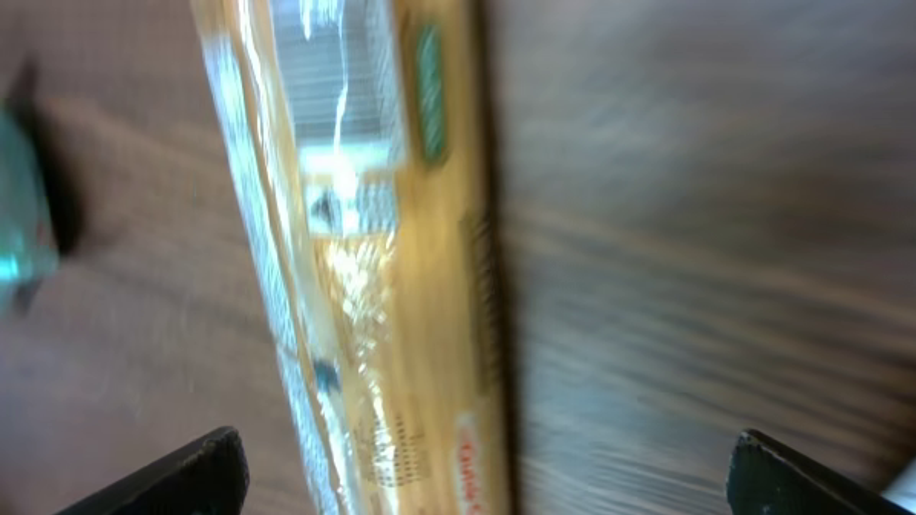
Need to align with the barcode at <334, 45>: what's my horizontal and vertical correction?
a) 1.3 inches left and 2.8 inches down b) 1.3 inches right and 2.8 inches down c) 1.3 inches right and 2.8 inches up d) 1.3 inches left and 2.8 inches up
d) 1.3 inches left and 2.8 inches up
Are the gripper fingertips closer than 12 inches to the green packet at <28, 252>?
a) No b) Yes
b) Yes
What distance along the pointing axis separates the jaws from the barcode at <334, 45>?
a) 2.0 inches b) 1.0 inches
a) 2.0 inches
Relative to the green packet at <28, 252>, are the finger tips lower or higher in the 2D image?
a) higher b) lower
b) lower
